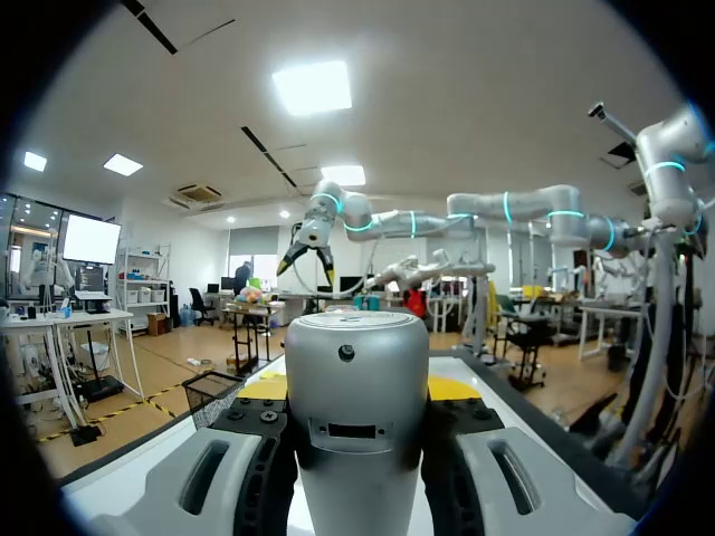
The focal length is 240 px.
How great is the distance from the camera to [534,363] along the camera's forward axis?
69.27 inches

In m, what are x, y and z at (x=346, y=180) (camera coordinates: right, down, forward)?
(-0.253, -1.496, 3.468)

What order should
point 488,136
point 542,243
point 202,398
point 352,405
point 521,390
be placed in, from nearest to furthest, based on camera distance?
point 352,405
point 202,398
point 521,390
point 488,136
point 542,243

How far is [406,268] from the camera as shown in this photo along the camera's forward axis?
1.856 meters

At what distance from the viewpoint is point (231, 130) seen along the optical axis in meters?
1.880

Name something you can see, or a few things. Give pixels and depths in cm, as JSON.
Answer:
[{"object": "probe", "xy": [359, 391], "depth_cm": 6.7}]

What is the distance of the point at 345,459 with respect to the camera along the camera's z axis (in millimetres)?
64

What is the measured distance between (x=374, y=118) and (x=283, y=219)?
11.520 ft

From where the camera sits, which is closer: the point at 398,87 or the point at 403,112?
the point at 398,87

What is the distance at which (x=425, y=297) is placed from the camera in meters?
4.563

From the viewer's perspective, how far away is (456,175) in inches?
122.89

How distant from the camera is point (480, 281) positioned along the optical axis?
2.233 meters

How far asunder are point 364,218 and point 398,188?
3.318 meters

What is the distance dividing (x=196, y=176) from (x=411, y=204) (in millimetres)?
3828

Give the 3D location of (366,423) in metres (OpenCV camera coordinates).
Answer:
(0.001, 0.048, 0.066)

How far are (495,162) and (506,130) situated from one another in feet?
2.460

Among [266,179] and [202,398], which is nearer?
[202,398]

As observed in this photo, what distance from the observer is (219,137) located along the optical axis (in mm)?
1952
